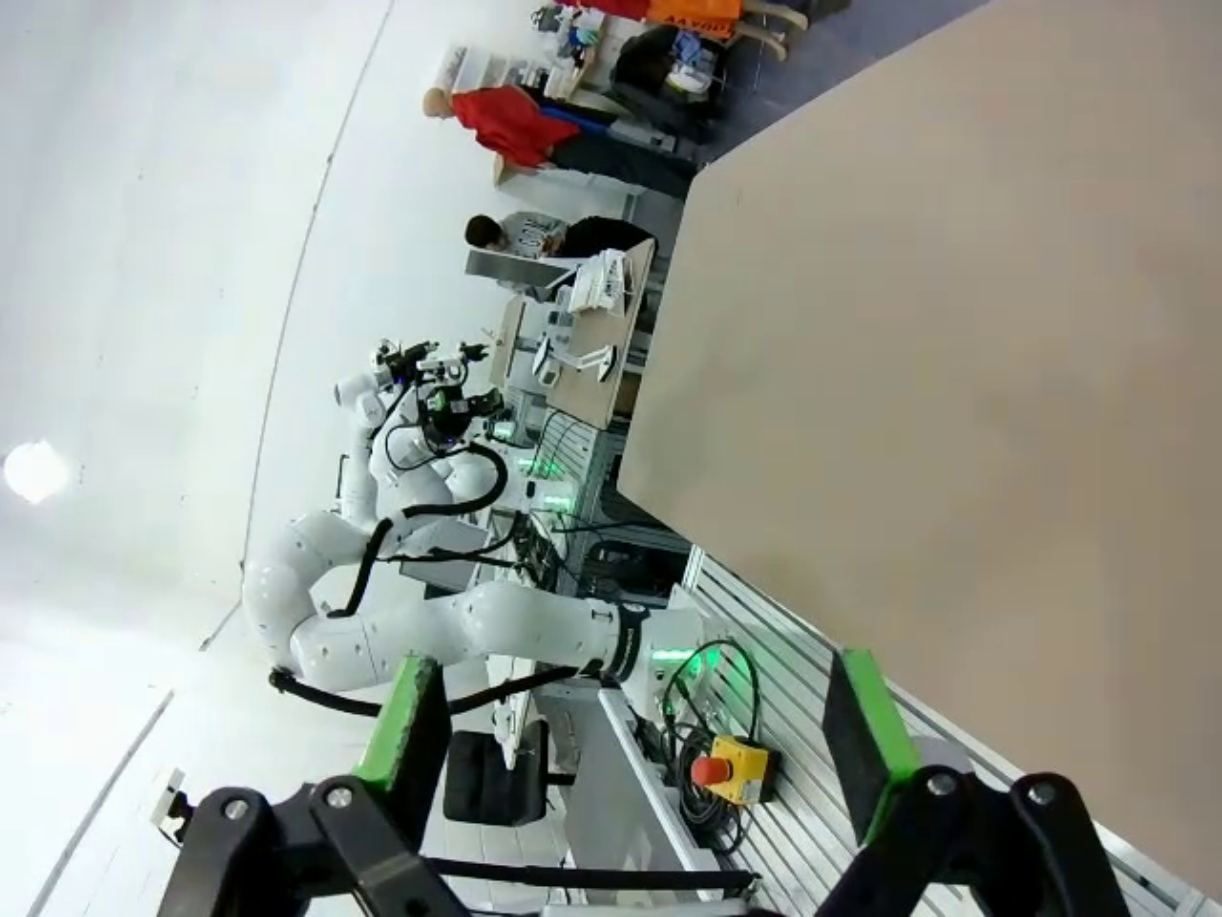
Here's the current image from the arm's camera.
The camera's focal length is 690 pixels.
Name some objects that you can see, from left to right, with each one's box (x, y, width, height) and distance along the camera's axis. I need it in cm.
- black office chair: [443, 720, 130, 107], 267.1 cm
- wooden desk: [546, 241, 109, 189], 238.1 cm
- wooden desk: [621, 0, 601, 896], 50.3 cm

